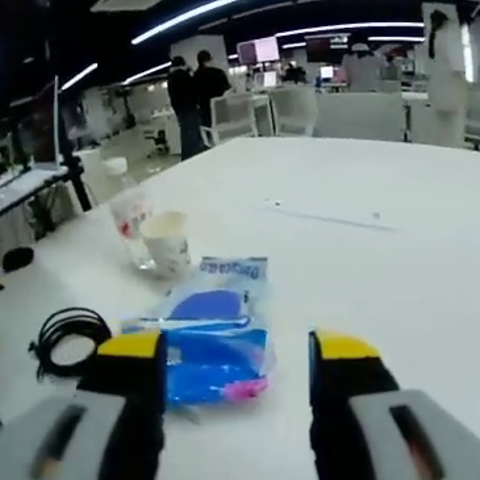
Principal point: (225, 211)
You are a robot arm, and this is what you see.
<question>in camera coordinates (x right, y down, z forward), what is the position of the paper cup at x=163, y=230? use centimetres.</question>
<answer>(-9.9, 2.5, 36.9)</answer>
<question>Could you estimate the x, y, z coordinates of the blue plastic-wrapped tissue pack relative to the camera? I'd like them in centimetres, and the axes are x right, y down, z forward.</question>
<answer>(-2.8, 12.0, 29.4)</answer>
